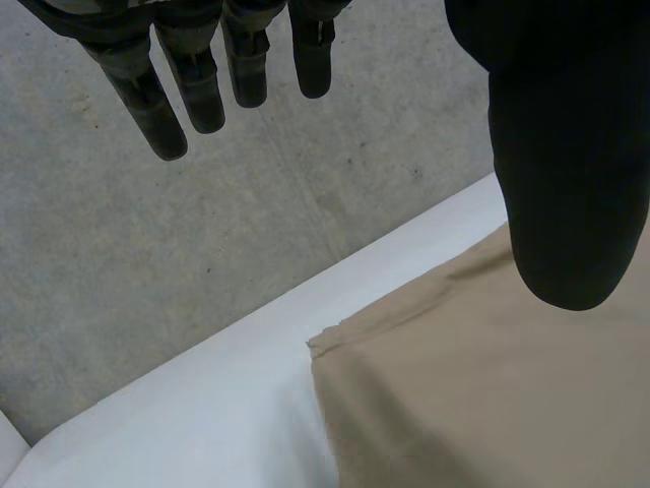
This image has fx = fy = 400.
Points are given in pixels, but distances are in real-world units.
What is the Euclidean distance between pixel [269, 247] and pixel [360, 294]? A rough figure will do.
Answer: Measured in 3D, the distance from pixel [269, 247] to pixel [360, 294] is 192 millimetres.
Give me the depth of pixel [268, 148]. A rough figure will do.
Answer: In this image, the depth of pixel [268, 148] is roughly 679 millimetres.
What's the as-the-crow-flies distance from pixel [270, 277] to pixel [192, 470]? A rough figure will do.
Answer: Pixel [270, 277] and pixel [192, 470] are 339 millimetres apart.
